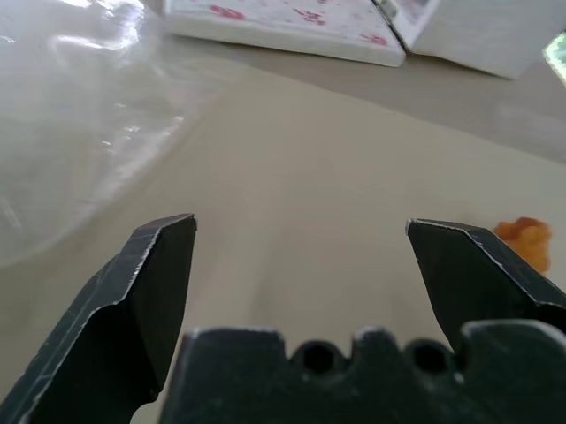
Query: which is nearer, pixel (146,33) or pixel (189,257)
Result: Pixel (189,257) sits closer.
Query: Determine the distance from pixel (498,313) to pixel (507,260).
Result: 0.4 inches or so.
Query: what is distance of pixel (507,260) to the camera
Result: 2.7 inches.
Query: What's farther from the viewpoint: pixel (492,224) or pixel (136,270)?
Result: Looks like pixel (492,224).
